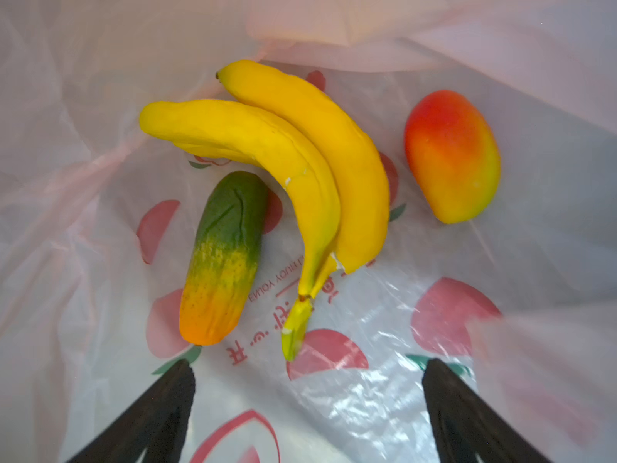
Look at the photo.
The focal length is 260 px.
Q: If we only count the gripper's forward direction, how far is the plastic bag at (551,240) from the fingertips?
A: Measured along the approach axis, the fingertips are short of the plastic bag by 8.6 cm.
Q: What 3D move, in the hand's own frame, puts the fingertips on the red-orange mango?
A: In the tool frame, the red-orange mango is offset from the fingertips by 8.8 cm right, 5.0 cm up and 9.8 cm forward.
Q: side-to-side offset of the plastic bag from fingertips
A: The left/right gap between the gripper fingers and the plastic bag measures 16.1 cm right.
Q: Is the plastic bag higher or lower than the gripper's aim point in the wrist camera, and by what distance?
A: For the arm to point straight at the plastic bag, its up/down shift in the gripper's own frame is 0.1 cm up.
